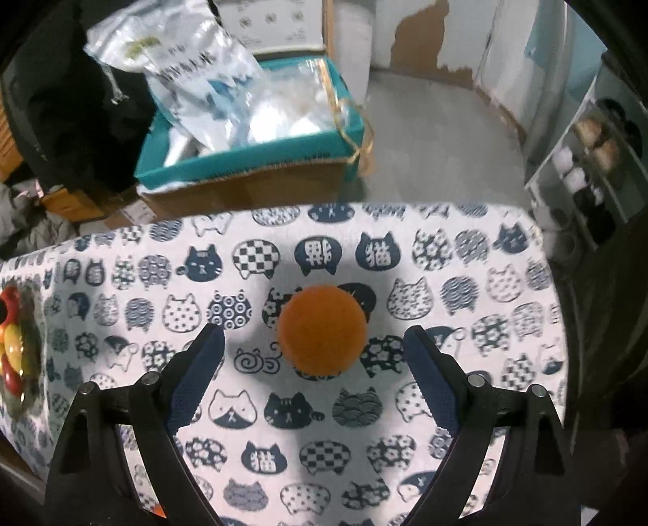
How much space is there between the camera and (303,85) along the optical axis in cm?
28.3

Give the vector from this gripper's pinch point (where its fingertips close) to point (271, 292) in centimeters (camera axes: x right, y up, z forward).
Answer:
(-3.6, 1.1, 7.7)

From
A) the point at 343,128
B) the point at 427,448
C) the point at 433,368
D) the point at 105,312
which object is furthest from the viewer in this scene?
the point at 343,128

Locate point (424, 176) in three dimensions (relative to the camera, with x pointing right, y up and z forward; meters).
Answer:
(0.371, 0.284, 0.742)

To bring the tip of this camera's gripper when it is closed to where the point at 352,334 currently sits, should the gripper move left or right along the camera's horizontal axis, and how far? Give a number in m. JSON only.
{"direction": "right", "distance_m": 0.023}

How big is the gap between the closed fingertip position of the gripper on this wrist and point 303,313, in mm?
28

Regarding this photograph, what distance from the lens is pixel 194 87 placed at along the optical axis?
275 millimetres

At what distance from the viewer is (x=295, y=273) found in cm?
20.8

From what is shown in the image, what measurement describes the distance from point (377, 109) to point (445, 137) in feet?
1.032

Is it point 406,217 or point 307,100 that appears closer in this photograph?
point 406,217

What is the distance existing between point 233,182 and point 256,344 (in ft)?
0.832

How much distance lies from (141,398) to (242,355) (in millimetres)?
140

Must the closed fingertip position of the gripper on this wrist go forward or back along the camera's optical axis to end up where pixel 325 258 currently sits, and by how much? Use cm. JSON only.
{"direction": "forward", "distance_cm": 7.7}

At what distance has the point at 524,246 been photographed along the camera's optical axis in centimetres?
19.0

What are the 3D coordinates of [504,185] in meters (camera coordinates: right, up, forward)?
(0.745, 0.296, 0.730)

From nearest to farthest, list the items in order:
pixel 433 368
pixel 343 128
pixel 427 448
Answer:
pixel 433 368 < pixel 427 448 < pixel 343 128

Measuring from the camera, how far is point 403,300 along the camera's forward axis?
0.199 m

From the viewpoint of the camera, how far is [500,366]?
16.3cm

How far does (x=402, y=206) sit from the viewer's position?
0.217 meters

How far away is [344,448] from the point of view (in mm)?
160

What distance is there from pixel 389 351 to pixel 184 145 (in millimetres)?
430

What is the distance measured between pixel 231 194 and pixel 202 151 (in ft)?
0.303

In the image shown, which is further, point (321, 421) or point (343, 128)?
point (343, 128)

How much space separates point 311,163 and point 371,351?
0.268 m

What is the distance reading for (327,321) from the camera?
15.2 cm

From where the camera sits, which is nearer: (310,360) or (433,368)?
(433,368)

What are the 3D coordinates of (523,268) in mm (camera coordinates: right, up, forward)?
(210, -7, 185)
